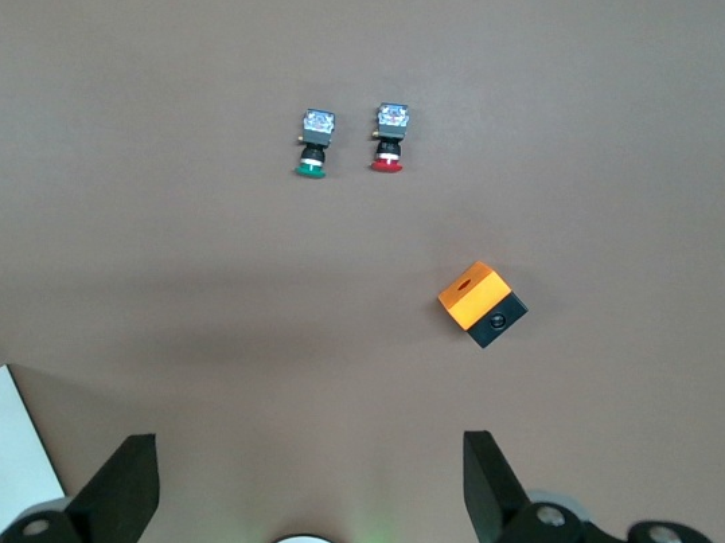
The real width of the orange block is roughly 71 mm.
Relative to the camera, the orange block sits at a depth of 604 mm.
